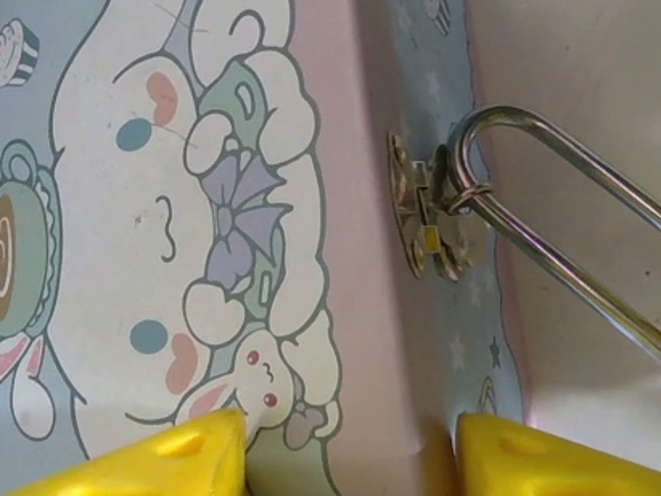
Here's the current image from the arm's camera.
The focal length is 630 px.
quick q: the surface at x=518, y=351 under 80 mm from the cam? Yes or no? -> no
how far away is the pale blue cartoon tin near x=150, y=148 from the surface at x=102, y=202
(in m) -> 0.014
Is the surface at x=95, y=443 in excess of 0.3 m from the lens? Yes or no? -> no
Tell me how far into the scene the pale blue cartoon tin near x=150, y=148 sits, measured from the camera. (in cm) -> 10.3
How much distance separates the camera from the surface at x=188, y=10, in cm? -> 9.9
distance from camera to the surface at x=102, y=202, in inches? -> 4.3
